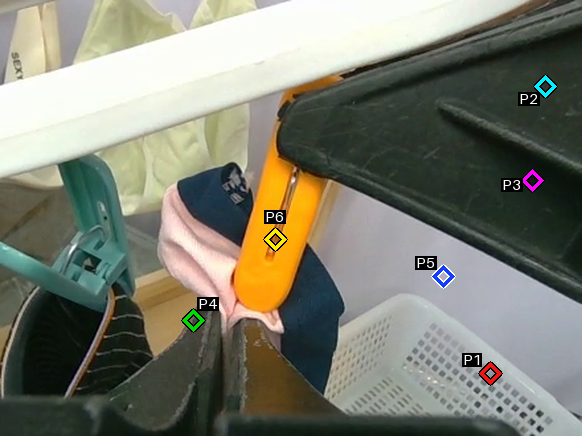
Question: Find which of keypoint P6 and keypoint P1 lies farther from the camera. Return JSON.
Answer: {"answer": "keypoint P1"}

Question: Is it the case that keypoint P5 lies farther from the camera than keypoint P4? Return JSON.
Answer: {"answer": true}

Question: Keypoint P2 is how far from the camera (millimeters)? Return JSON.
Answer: {"answer_mm": 106}

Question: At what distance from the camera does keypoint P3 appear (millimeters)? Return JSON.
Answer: {"answer_mm": 110}

